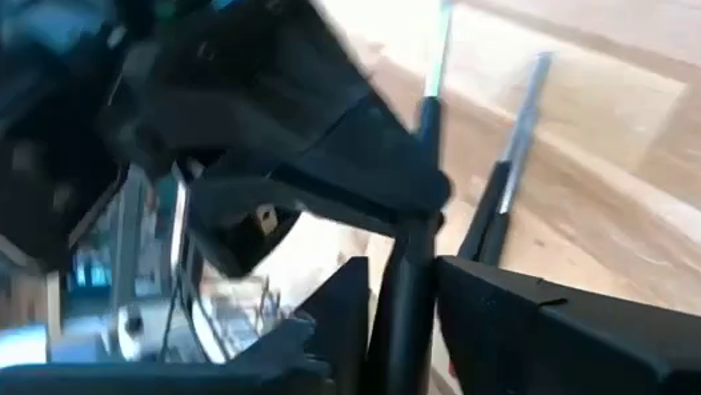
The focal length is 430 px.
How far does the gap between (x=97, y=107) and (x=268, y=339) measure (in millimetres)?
102

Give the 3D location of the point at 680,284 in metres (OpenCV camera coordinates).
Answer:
(0.141, 0.037, 0.176)

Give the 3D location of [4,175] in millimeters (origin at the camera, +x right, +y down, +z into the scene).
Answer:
(-91, -6, 117)

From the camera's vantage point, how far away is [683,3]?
0.171 meters

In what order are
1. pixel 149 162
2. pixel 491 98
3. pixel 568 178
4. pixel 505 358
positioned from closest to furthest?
pixel 505 358 < pixel 149 162 < pixel 568 178 < pixel 491 98

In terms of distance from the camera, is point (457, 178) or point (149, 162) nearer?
point (149, 162)

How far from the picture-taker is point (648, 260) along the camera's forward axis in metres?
0.186

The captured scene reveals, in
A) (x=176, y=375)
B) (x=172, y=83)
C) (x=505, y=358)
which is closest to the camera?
(x=176, y=375)

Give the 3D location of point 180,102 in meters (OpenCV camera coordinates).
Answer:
(-0.041, -0.023, 0.107)

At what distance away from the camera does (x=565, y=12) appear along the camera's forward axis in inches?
8.34

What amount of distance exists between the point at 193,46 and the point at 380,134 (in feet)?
0.165

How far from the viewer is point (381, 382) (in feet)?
0.298

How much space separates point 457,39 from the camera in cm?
27.1

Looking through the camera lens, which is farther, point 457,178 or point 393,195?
point 457,178

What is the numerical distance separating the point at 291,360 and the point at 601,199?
195 millimetres

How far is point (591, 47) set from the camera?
203mm

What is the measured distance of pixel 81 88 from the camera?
0.409 feet

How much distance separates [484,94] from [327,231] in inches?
8.26

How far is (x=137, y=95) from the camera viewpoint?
10.6 centimetres

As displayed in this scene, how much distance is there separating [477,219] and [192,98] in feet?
0.625

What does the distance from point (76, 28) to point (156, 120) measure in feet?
0.122

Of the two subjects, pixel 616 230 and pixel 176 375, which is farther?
pixel 616 230

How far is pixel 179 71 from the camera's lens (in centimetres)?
10.5
